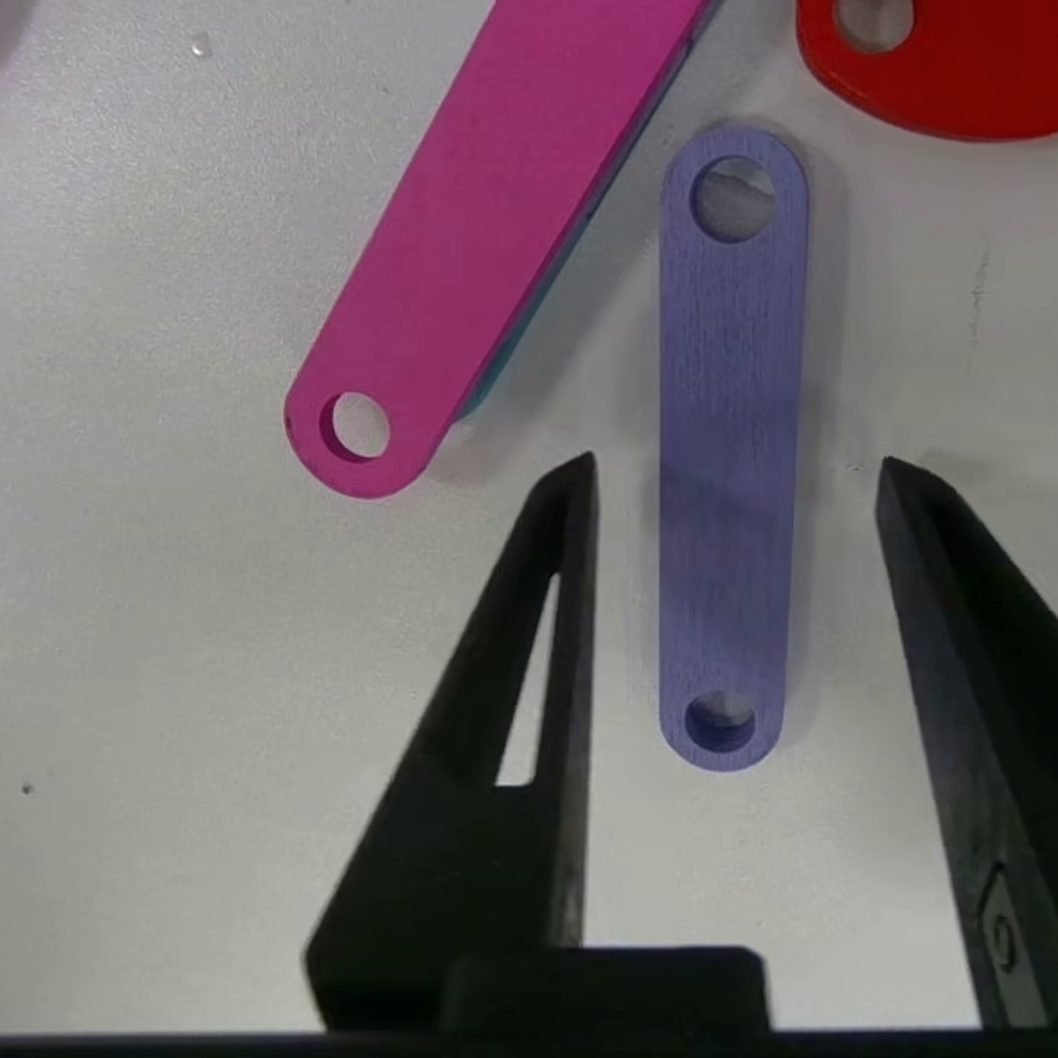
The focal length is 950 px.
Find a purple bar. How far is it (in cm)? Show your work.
Position in the image: (729, 441)
Opposite edges: (718, 770), (738, 122)
Size in pixels = sqrt((738 - 718)**2 + (770 - 122)**2) = 648 px
True size ~ 8.9 cm
Distance = focal length * true size / size in pixels = 950 * 8.9 / 648 = 13.0 cm
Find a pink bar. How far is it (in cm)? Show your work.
Position in the image: (498, 219)
Opposite edges: (404, 174), (560, 266)
Size in pixels = sqrt((560 - 404)**2 + (266 - 174)**2) = 181 px
True size ~ 2.2 cm
Distance = focal length * true size / size in pixels = 950 * 2.2 / 181 = 11.5 cm
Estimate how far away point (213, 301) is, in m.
0.135
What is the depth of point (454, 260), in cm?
11.8
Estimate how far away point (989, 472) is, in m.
0.129
